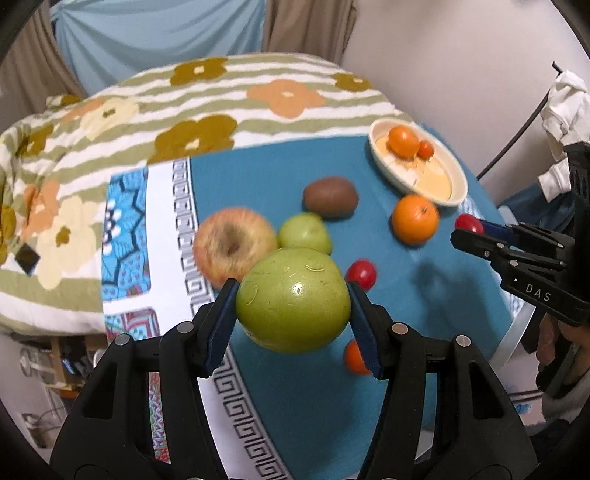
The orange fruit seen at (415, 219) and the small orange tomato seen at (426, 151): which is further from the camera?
small orange tomato
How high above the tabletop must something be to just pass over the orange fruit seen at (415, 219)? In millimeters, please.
52
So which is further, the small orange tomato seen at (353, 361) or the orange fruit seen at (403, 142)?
orange fruit
